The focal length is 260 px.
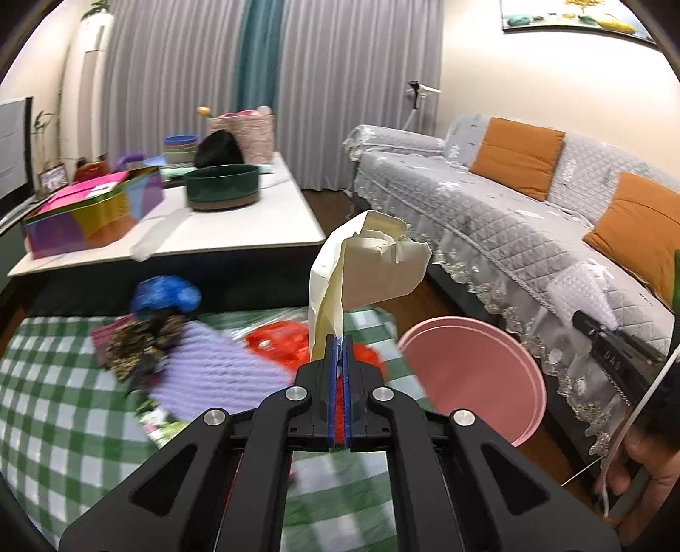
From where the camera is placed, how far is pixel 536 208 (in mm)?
733

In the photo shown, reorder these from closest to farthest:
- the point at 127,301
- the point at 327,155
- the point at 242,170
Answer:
the point at 127,301, the point at 242,170, the point at 327,155

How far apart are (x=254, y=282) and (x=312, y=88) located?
201.5 cm

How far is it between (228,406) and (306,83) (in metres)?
2.182

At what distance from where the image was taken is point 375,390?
0.079 meters

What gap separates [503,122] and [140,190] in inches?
63.31

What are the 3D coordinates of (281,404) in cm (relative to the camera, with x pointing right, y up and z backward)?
(-1.8, -3.8, -7.1)

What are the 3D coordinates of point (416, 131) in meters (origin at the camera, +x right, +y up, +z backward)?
(0.653, 1.246, -1.924)

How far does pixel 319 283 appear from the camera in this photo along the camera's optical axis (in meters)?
0.136

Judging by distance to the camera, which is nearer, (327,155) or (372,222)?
(372,222)

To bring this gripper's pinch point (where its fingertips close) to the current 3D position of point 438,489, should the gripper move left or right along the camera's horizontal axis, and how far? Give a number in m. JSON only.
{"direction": "right", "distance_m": 0.022}

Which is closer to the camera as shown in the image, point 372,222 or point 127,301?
point 372,222

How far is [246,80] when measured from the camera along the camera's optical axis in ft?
4.714

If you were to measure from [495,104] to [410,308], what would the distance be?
1.544 m

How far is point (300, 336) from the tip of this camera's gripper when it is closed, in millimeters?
113

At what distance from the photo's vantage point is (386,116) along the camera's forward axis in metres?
1.935

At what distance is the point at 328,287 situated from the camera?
133mm

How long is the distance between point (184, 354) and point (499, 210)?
2.475 feet

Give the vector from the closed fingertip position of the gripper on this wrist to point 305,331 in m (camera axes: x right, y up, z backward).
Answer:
(-0.032, -0.016, -0.108)

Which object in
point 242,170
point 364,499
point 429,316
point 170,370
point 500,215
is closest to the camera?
point 364,499

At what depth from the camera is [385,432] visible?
0.212 feet

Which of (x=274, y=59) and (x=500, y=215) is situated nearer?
(x=500, y=215)

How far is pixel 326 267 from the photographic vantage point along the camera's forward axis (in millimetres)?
138

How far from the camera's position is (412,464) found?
4.9 centimetres

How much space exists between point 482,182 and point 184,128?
6.711 feet

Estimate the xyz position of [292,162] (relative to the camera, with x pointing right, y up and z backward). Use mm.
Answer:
(-395, 940, -1979)

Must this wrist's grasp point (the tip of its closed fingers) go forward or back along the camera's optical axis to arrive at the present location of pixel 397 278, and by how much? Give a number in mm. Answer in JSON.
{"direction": "forward", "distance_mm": 60}
